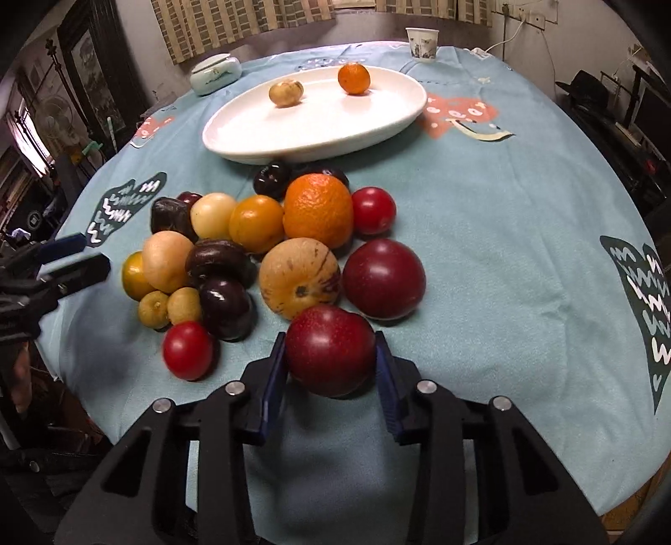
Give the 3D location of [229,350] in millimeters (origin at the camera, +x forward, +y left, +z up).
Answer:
(133, 58, -43)

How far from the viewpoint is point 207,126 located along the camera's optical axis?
0.241 m

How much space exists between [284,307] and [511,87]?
0.477m

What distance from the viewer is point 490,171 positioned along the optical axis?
17.6 centimetres

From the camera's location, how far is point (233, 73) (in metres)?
0.452

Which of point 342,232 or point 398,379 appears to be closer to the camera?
point 398,379

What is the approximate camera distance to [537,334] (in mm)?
103

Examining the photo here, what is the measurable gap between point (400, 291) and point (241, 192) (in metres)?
0.168

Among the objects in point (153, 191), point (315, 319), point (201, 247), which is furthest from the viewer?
point (153, 191)

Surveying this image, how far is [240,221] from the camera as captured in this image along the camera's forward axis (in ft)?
0.485

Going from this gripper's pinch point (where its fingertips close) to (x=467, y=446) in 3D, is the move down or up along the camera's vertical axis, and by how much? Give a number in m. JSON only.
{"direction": "down", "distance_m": 0.040}

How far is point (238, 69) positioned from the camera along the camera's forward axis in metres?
0.464

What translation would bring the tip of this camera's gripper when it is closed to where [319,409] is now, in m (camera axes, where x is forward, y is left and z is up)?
(-0.019, 0.007, -0.028)

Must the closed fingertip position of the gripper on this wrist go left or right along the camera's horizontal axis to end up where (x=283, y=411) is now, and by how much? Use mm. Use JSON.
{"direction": "left", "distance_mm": 25}

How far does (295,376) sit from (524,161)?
0.260 metres

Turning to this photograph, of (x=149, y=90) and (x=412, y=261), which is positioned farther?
(x=149, y=90)

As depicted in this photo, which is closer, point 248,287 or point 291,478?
point 291,478

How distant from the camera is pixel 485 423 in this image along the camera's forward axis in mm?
60

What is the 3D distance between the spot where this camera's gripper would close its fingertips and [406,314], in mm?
41

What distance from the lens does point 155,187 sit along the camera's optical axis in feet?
0.833

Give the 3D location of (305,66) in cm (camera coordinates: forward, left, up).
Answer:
(43.9, 5.9, 47.0)

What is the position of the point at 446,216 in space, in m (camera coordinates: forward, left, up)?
(0.158, -0.077, 0.039)

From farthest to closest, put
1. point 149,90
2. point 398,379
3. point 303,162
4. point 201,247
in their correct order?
point 149,90
point 303,162
point 201,247
point 398,379

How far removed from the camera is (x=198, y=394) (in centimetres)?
12.0

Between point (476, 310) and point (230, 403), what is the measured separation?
12.3cm

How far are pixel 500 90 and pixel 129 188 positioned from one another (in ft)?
1.919

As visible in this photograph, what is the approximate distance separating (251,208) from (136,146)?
458 mm
